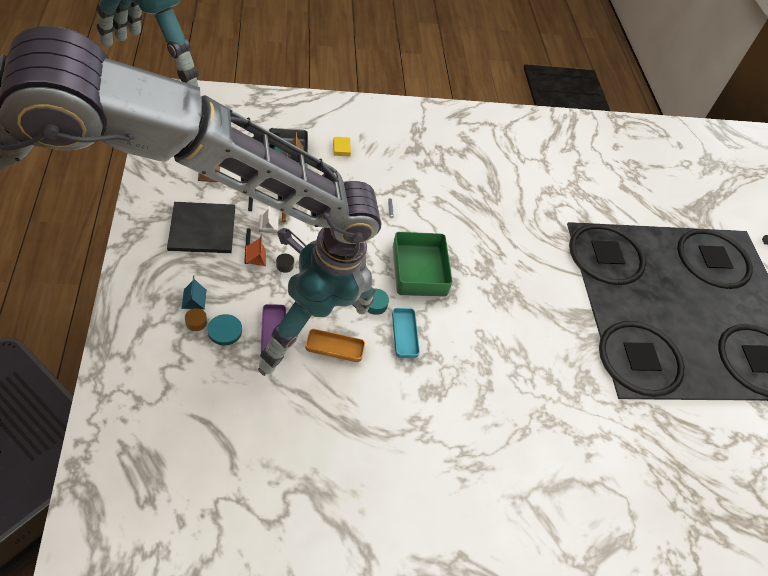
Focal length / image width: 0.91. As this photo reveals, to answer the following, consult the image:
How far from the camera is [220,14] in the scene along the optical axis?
3.716 m

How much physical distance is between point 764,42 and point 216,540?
9.420 feet

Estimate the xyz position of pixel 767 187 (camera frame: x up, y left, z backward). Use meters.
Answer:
(0.286, -1.091, -2.004)

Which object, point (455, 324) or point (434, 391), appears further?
point (455, 324)

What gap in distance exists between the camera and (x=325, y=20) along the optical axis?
12.525 feet

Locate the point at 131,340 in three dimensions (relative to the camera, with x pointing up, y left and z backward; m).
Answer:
(-0.106, 0.510, -1.422)

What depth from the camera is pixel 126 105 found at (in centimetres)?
80.0

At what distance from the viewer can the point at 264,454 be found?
1317 millimetres

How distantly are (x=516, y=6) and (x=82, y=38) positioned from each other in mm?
3834

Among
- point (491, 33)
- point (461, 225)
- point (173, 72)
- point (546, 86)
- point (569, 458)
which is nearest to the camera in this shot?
point (569, 458)

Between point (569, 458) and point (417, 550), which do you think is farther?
point (569, 458)

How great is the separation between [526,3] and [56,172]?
2.845 m

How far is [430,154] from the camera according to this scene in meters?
1.887

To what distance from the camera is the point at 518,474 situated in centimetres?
136.5

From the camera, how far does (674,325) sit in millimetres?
1636

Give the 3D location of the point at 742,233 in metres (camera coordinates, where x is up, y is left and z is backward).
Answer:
(0.144, -0.946, -1.860)

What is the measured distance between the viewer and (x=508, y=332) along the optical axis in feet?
5.141

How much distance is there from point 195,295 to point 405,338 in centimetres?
45.2

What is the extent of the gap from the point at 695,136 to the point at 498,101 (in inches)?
63.70

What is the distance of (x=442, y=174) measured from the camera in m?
1.846

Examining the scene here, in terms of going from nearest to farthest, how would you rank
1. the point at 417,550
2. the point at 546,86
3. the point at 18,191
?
the point at 417,550 → the point at 18,191 → the point at 546,86

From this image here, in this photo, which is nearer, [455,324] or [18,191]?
[455,324]

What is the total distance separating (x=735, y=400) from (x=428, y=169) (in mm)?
912
